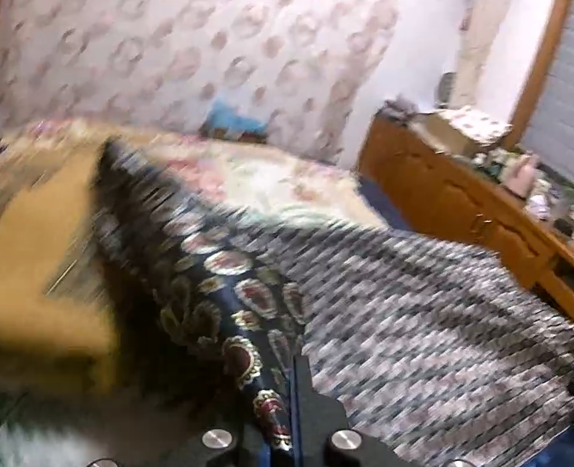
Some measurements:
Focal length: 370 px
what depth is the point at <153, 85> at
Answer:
The point at <153, 85> sits about 5.9 feet away.
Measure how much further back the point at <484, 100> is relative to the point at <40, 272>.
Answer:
Just about 5.8 feet.
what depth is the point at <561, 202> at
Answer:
The depth is 4.6 feet.
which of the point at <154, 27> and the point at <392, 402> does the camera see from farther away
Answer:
The farther one is the point at <154, 27>.
